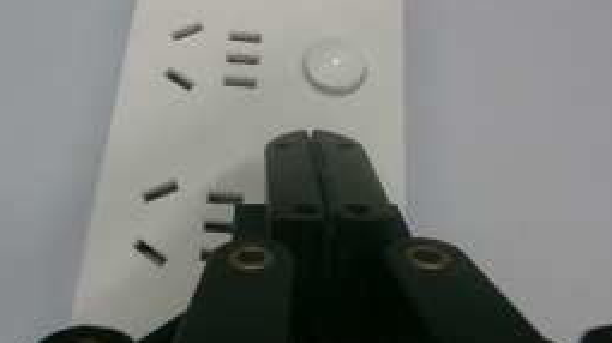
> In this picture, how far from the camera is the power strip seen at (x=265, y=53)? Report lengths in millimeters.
About 131 mm.
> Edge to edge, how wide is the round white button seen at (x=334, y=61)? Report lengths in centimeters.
About 1.5 cm.
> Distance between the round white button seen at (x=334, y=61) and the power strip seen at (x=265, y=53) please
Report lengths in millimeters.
About 18 mm.
